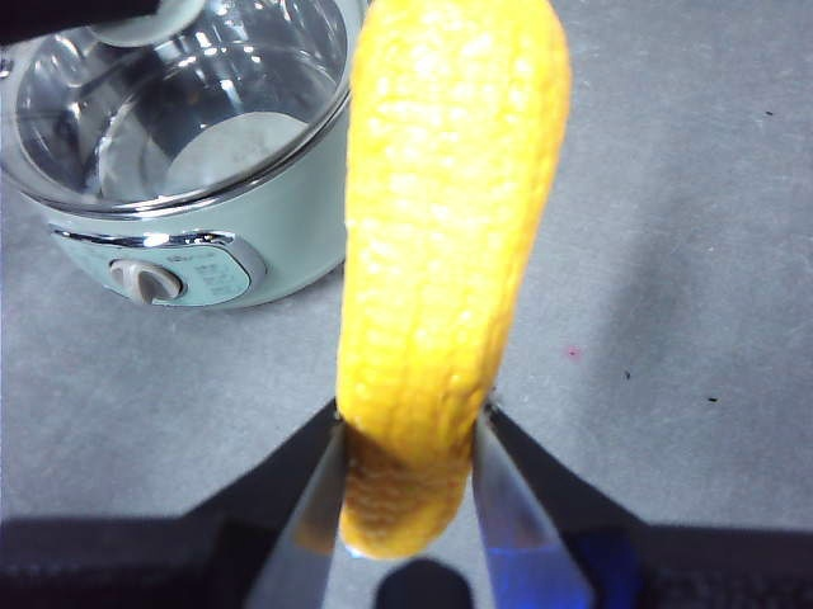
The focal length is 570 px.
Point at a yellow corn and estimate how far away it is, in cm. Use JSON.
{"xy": [445, 229], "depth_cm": 10.2}
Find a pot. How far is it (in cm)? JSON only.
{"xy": [286, 222], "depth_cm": 31.7}
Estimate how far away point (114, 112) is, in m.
0.390
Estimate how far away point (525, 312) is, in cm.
39.7
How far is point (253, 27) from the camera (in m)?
0.385
